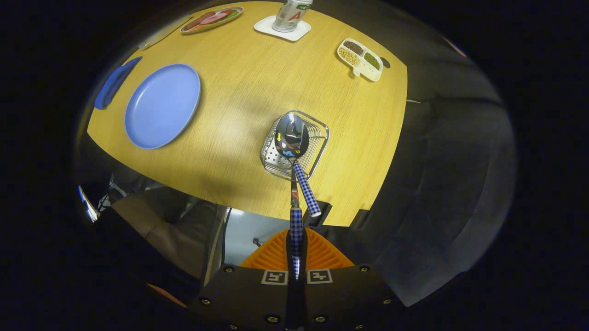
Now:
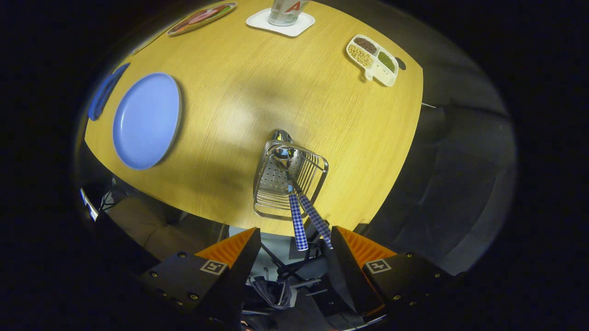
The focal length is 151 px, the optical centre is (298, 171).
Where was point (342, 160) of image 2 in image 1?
[338, 143]
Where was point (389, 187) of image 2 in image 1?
[385, 172]
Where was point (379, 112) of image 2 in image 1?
[368, 103]
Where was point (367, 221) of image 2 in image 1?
[367, 207]
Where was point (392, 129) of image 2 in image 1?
[381, 118]
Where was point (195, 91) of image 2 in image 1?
[210, 83]
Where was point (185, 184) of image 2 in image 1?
[194, 165]
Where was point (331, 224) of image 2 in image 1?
[333, 207]
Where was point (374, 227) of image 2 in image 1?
[375, 216]
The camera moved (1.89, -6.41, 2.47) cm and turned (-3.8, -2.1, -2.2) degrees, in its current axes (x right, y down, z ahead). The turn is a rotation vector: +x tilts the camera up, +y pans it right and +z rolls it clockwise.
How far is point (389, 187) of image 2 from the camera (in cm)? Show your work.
Match in image 1: (385, 172)
Lens distortion: too large to triangulate
Depth ~ 35.8 cm
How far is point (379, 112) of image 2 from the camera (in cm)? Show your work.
Match in image 1: (368, 103)
Lens distortion: too large to triangulate
Depth ~ 27.9 cm
